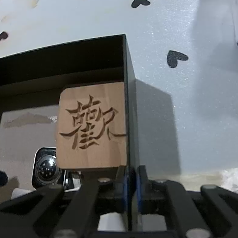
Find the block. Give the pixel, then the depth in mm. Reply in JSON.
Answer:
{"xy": [92, 124], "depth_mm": 189}

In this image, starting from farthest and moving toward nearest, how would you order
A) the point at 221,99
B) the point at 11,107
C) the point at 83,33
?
the point at 83,33 → the point at 11,107 → the point at 221,99

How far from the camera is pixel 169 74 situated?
23.7cm

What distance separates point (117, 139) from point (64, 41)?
0.180 meters

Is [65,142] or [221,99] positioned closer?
[65,142]

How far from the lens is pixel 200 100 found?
0.715ft

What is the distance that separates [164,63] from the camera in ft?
0.800

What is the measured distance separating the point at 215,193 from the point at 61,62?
0.184m

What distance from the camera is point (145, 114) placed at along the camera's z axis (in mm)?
224

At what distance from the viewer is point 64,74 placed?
0.231m

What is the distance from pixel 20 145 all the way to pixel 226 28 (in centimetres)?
28.8

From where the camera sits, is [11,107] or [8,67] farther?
[11,107]

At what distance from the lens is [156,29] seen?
0.875 ft

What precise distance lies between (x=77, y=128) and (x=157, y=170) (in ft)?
0.263

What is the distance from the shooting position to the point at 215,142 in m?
0.199

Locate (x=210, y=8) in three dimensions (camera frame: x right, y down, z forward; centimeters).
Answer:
(12.5, -15.4, 26.7)

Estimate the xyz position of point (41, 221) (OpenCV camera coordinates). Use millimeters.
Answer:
(-26, 34, 66)

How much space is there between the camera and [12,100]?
10.31 inches
